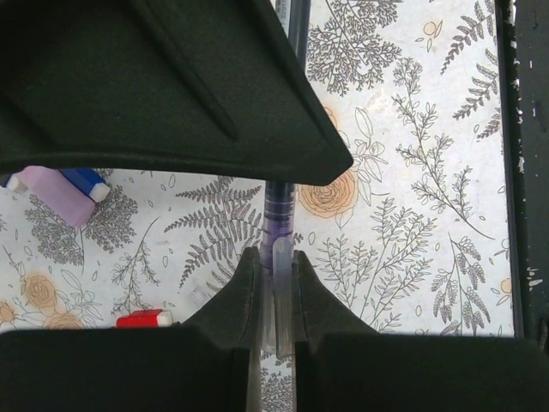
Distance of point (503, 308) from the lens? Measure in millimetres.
about 243mm
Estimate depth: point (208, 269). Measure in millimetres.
about 269mm
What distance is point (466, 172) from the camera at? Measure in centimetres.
about 23.2cm
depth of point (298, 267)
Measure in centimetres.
about 12.0cm
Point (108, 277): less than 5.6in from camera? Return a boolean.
false
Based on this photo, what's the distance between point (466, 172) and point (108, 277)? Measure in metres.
about 0.265m
